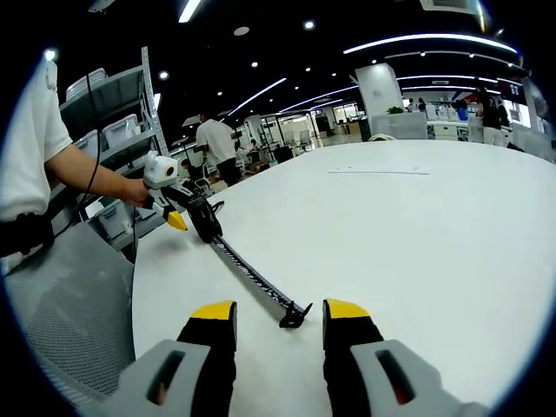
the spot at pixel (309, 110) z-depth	515.7 cm
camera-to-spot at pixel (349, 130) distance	498.4 cm
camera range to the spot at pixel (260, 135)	539.6 cm
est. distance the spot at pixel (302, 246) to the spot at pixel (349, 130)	582.7 cm
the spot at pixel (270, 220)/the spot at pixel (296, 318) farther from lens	The spot at pixel (270, 220)
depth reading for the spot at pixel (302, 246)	24.0 cm
